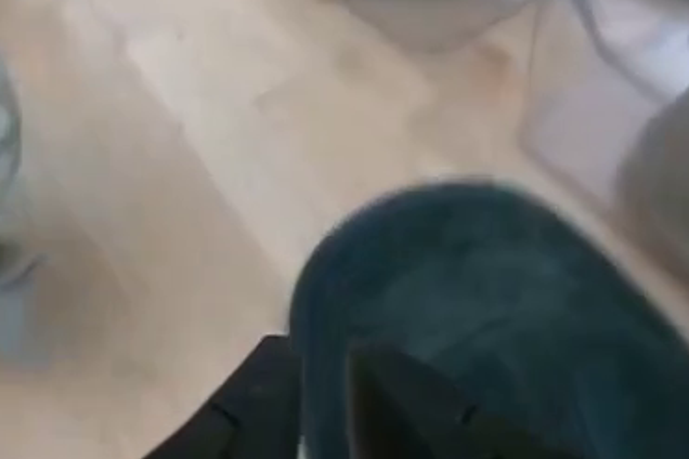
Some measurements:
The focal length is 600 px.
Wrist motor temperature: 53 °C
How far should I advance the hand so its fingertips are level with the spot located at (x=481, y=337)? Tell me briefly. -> Looks like 10.4cm.
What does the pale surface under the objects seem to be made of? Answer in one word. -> Wood
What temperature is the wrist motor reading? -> The wrist motor reads 53 °C.
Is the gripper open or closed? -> The gripper looks slightly open, with a gap between its two dark fingers.
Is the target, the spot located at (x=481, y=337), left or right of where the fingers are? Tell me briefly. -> Should be right.
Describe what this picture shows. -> A blurry view looks down past dark gripper fingers at a rounded dark teal object on a light surface, with some grey and clear-looking items near the edges.
